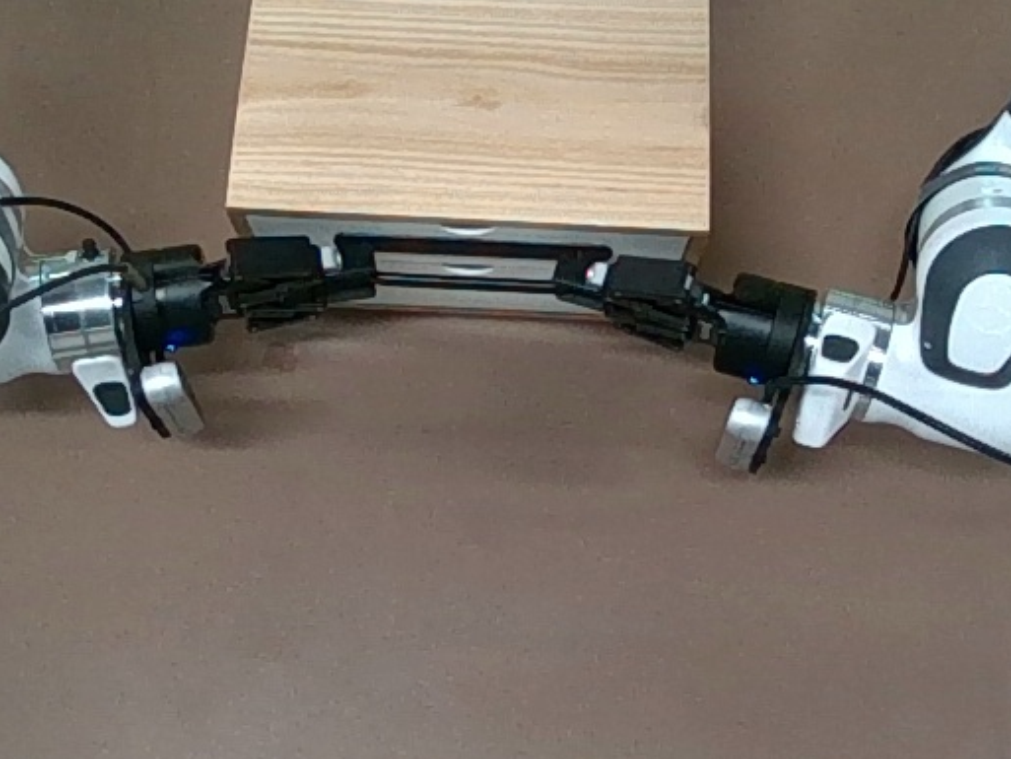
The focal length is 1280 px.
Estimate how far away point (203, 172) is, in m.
1.167
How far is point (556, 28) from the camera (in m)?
0.969
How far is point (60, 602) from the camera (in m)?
1.042
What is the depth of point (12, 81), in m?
1.199
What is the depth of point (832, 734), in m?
1.008
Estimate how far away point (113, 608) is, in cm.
104.1
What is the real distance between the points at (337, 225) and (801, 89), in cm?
49.7
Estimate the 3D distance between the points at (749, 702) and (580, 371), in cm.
30.2
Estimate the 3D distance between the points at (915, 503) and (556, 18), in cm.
49.7
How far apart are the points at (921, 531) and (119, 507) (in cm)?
66.4
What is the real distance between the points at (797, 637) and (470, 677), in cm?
26.4
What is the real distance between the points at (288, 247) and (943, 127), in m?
0.635
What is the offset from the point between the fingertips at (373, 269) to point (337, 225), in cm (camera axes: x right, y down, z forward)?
-2.4, -3.1, -2.1
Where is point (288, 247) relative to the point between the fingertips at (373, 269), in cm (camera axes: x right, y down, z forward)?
-5.6, -1.3, -5.1
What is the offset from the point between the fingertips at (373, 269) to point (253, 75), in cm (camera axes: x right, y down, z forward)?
-8.9, -14.3, -0.6
